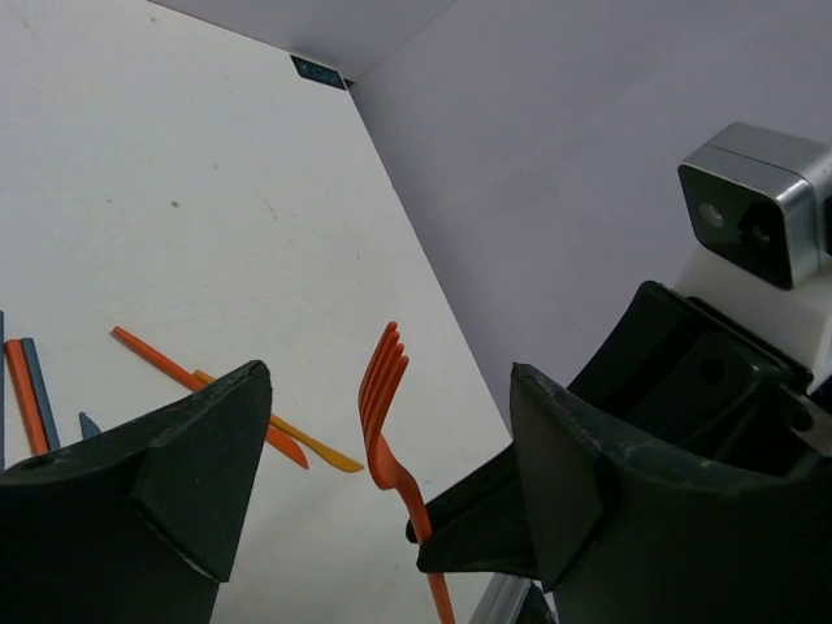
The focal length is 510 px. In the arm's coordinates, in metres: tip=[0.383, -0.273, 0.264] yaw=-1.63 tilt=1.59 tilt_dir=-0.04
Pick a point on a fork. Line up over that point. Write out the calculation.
Fork: pixel (380, 410)
Spot straight below the gripper: (34, 537)
Offset right in the picture ≈ -0.005 m (measured parallel to the ground, though from here the point appears right of the landing spot)
Offset up in the picture ≈ -0.015 m (measured parallel to the ground, though from here the point appears above the landing spot)
Picture right, in the arm's axes = (cos(yaw), sin(yaw)) = (cos(-1.63), sin(-1.63)) = (-0.059, -0.998)
Picture up, in the arm's axes = (-sin(yaw), cos(yaw)) = (0.998, -0.059)
Move = offset right * picture right + offset up * picture up = -0.005 * (-0.059, -0.998) + (-0.015) * (0.998, -0.059) = (-0.015, 0.006) m
Target = tip + move = (0.383, -0.273) + (-0.015, 0.006) = (0.368, -0.267) m
Distance to move = sqrt((-0.015)^2 + 0.006^2) = 0.016 m
Lined up before the move (within 0.02 m)? 0.016 < 0.02, so yes
